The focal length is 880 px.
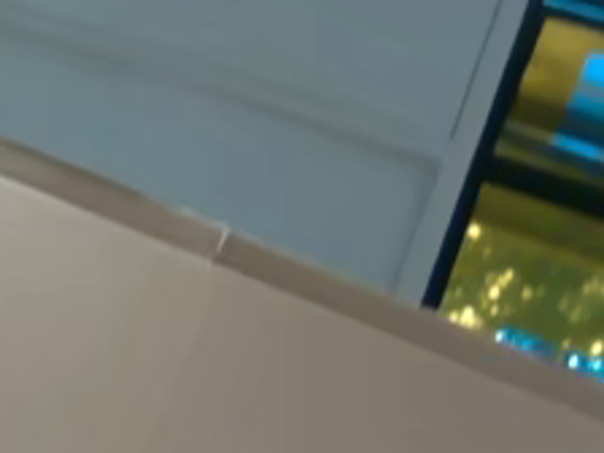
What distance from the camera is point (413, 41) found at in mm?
2576

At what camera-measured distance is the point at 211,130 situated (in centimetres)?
246.3

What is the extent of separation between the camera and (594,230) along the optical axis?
2723mm

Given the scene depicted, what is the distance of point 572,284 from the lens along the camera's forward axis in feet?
8.82

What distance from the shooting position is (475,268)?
8.711ft

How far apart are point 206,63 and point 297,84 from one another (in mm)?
261

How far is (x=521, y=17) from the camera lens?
263.0cm

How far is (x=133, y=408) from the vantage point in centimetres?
74.2

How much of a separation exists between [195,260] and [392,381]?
19.7 cm

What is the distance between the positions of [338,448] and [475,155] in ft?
6.15

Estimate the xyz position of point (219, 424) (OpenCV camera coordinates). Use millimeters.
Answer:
(-71, 170, 750)

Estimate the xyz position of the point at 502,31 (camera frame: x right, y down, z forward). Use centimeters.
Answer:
(52.2, -52.7, 261.5)

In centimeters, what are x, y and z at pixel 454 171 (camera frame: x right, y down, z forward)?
(38.7, -14.3, 251.5)

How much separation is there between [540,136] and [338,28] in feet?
2.17

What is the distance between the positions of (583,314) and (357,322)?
80.20 inches

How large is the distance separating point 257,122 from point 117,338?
5.811ft

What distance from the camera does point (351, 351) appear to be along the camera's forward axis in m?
0.78

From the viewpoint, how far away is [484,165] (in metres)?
2.63
